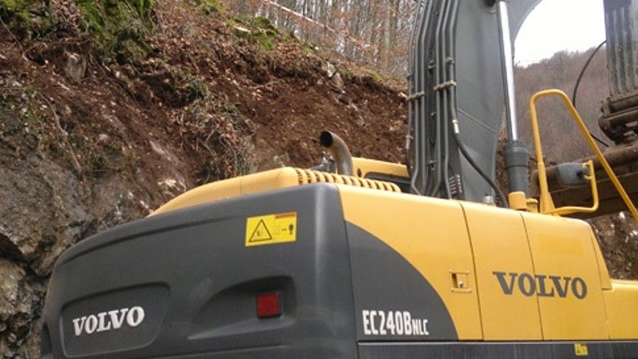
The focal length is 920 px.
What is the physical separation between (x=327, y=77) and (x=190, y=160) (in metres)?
2.89

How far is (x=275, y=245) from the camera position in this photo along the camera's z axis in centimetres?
349

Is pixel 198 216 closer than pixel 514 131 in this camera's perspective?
Yes

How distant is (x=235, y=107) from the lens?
8.02m

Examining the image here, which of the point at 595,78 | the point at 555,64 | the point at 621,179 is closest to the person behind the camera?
the point at 621,179

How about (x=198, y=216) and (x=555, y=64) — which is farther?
(x=555, y=64)

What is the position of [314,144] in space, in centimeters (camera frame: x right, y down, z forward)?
(-4, -32, 861)

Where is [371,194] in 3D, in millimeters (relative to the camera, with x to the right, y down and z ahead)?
(204, 58, 3651)

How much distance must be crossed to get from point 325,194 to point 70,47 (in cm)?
411

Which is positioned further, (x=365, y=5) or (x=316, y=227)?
(x=365, y=5)

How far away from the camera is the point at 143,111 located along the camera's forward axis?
283 inches

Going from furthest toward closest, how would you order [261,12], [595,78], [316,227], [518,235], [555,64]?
1. [555,64]
2. [595,78]
3. [261,12]
4. [518,235]
5. [316,227]

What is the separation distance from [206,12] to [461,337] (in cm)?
745

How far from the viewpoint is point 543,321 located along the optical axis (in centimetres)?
424

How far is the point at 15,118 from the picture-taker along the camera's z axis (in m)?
5.99

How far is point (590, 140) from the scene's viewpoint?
5256 millimetres

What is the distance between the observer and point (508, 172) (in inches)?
192

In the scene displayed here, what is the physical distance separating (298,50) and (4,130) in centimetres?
467

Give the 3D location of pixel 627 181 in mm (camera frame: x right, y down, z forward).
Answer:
(2010, 10, 6176)

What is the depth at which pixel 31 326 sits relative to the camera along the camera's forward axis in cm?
542

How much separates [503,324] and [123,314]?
1616 mm

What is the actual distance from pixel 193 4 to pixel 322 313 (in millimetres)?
8007

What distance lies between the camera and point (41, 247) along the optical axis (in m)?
5.62
